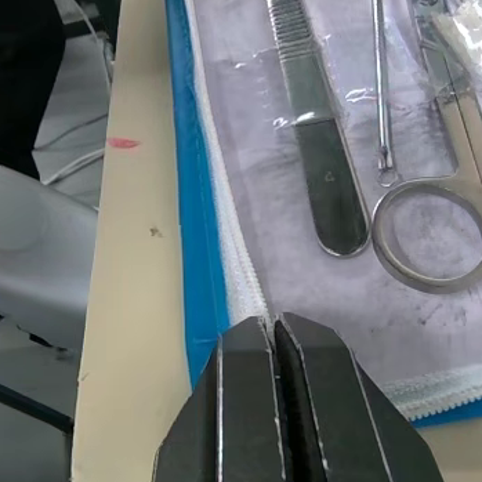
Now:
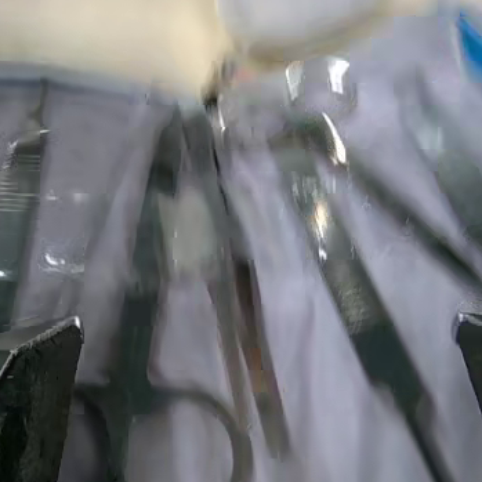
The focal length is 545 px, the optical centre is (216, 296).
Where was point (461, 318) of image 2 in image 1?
out of view
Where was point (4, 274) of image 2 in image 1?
[320, 113]
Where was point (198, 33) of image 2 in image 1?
out of view
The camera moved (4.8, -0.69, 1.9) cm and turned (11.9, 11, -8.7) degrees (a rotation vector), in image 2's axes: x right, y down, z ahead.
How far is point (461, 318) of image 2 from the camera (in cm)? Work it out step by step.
Match in image 1: out of view, so can't triangulate
Estimated depth ≈ 10.1 cm
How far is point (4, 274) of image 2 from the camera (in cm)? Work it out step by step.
Match in image 1: (320, 113)
Lens distortion: small
Without the rotation = (320, 113) rotated by (-11.9, -11, 8.7) degrees = (228, 243)
Parallax in x = 228 − 4 = 224 px
Pixels from centre = 228 − 216 = 12 px
Depth = (focal length × move right − pixels from centre × move ahead) ÷ parallax = (545 × 4.8 − 12 × 1.9) ÷ 224 = (2616 − 22.8) ÷ 224 = 2593.2 ÷ 224 = 11.6 cm
